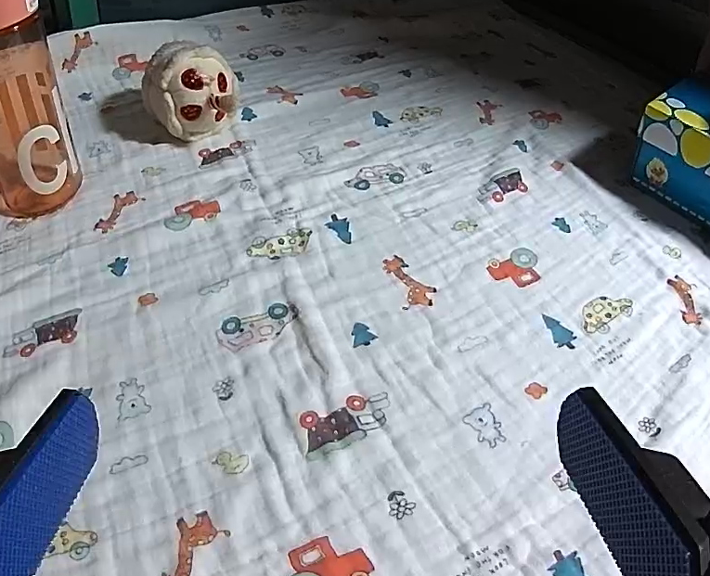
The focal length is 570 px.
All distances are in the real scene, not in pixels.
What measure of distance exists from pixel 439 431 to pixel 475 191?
0.227 m

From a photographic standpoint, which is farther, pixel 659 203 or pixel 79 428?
pixel 659 203

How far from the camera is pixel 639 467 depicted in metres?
0.083

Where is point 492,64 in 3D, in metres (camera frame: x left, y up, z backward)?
(-0.172, 0.271, -0.651)

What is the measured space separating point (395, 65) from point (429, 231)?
0.295 metres

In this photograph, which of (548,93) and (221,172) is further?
(548,93)

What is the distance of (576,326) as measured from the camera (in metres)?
0.364

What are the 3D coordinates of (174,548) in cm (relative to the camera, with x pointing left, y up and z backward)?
(8.6, -13.0, -25.0)

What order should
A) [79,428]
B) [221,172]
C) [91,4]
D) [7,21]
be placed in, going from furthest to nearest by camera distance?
[91,4] → [221,172] → [7,21] → [79,428]

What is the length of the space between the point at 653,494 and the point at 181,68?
47.2 centimetres

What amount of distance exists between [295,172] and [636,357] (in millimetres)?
303

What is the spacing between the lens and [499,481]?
28.7 centimetres

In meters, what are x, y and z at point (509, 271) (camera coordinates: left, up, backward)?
(-0.110, 0.011, -0.400)

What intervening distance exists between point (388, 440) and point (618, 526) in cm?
22.2

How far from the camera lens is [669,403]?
317 mm

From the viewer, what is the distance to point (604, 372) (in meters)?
0.338

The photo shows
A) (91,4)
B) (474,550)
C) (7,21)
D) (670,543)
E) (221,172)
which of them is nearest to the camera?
(670,543)

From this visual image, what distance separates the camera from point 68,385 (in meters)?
0.310

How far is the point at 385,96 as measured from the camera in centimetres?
57.2

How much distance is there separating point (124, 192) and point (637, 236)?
42.4 centimetres

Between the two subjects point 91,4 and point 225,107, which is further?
point 91,4

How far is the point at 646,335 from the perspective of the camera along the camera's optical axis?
35.8 cm

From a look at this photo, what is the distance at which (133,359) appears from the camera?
0.328 meters
